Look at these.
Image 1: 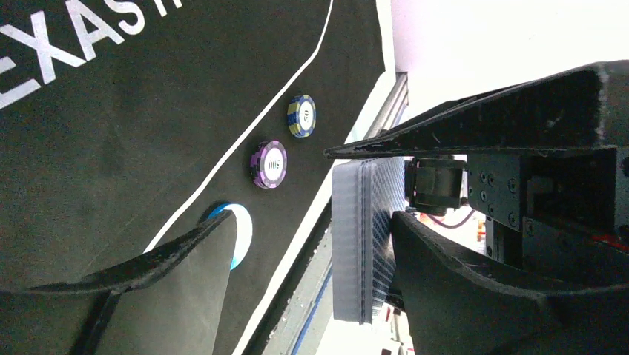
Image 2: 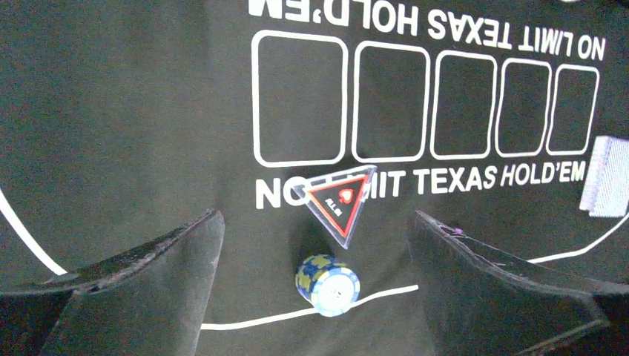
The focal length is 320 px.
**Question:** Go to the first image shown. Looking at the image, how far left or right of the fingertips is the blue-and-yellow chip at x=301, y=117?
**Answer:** 0.4 inches to the left

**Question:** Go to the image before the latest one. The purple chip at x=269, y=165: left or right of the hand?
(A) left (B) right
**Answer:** (A) left

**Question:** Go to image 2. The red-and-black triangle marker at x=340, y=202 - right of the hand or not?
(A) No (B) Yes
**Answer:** (B) Yes

